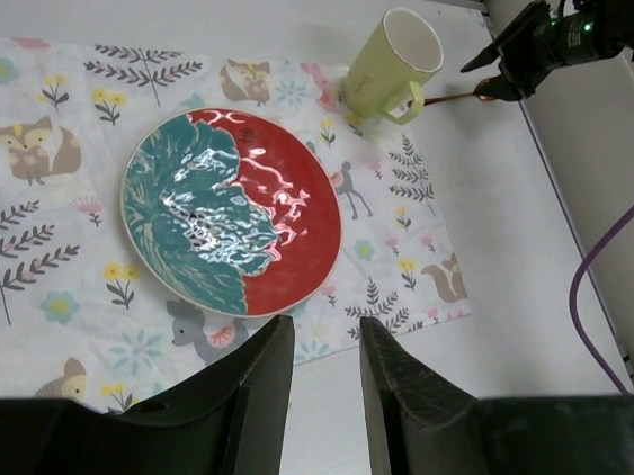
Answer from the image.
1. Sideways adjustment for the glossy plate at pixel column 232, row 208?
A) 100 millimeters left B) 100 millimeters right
A
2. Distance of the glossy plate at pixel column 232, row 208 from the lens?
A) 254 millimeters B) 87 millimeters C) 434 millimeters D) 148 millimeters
C
